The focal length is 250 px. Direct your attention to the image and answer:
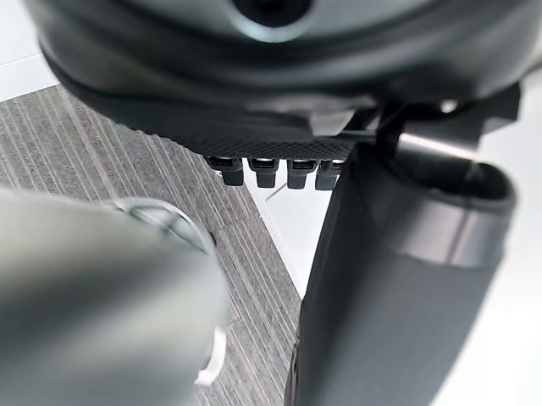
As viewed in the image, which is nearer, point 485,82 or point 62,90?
point 485,82

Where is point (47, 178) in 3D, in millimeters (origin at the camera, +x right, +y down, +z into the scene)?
(-492, -77, 526)

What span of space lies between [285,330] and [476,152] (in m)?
0.652

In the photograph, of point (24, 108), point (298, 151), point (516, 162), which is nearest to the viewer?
point (298, 151)

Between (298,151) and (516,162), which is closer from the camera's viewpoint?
(298,151)

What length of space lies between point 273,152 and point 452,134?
0.154 feet

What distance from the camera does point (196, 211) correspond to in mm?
593

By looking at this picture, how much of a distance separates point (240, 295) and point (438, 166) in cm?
60.7

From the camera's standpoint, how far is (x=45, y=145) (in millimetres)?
528

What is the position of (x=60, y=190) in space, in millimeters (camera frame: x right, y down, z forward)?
(-467, -52, 531)

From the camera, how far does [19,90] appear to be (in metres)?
0.505

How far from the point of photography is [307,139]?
6.2cm

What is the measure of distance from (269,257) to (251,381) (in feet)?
0.959

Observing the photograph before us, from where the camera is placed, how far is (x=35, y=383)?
5.37 inches

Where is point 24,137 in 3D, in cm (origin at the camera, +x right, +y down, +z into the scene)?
(-53.8, -16.3, 51.9)

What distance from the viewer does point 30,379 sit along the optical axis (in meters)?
0.138

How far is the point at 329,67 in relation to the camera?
0.142 ft

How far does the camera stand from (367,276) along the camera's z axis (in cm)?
4.6

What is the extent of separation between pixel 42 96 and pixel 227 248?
1.668ft

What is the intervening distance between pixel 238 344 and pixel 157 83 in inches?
25.32

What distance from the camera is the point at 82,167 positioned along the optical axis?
54.3cm

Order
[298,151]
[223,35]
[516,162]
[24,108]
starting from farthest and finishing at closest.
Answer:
[24,108] > [516,162] > [298,151] > [223,35]
